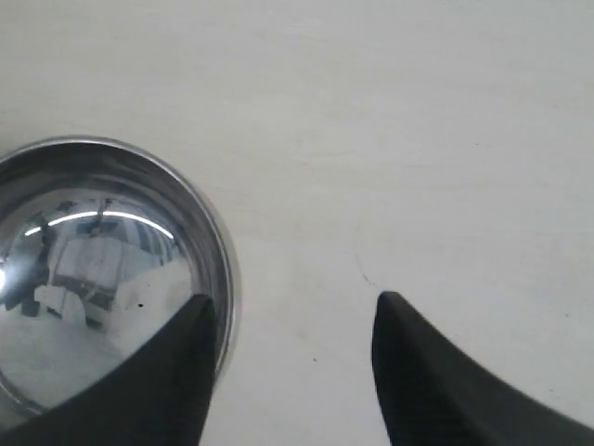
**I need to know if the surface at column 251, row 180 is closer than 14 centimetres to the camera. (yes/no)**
no

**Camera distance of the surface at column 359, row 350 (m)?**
0.231 metres

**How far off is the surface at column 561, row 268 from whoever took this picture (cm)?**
22.5 centimetres

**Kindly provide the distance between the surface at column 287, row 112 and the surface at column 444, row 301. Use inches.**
5.0 inches

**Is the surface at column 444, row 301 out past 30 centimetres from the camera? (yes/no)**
no

